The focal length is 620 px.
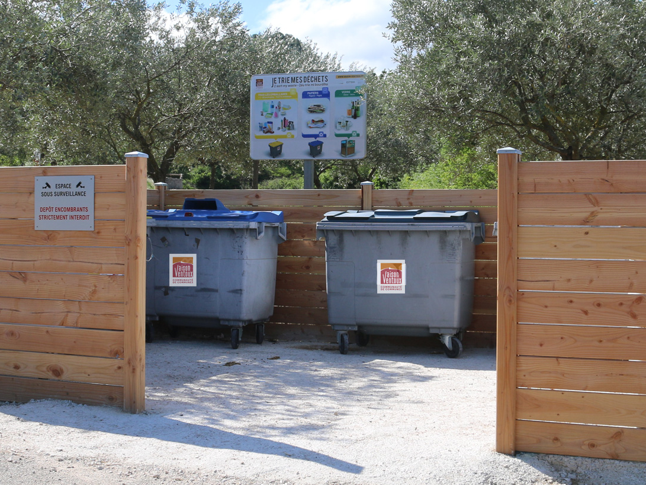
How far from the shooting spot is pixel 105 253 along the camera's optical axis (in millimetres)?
3983

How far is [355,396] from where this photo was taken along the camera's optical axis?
462 centimetres

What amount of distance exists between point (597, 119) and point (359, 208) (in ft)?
17.5

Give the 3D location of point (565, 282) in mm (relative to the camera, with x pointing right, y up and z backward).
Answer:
(1203, -198, -3073)

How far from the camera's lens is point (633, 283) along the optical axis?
3.00 meters

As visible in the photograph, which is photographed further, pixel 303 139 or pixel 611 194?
pixel 303 139

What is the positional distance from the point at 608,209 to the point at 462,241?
293 centimetres

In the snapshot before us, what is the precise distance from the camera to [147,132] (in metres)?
14.3

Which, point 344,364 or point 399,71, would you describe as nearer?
point 344,364

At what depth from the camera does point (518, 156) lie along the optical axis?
3.14m

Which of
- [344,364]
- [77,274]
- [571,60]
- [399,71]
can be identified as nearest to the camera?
[77,274]

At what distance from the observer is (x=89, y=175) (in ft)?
13.3

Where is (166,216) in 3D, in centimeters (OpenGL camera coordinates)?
(-170, 28, -677)

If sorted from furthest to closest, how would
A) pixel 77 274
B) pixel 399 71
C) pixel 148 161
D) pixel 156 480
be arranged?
1. pixel 148 161
2. pixel 399 71
3. pixel 77 274
4. pixel 156 480

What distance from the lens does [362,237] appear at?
618 cm

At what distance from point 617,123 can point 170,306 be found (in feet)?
24.7

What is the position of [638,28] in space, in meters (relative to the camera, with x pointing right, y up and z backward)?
(4.65, 3.15, -9.11)

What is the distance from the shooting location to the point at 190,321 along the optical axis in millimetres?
6714

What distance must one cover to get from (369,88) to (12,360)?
10.5 m

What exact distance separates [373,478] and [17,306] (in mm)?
2728

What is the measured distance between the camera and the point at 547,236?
3097 millimetres

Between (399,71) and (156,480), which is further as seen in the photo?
(399,71)

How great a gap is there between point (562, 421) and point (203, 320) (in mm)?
4336
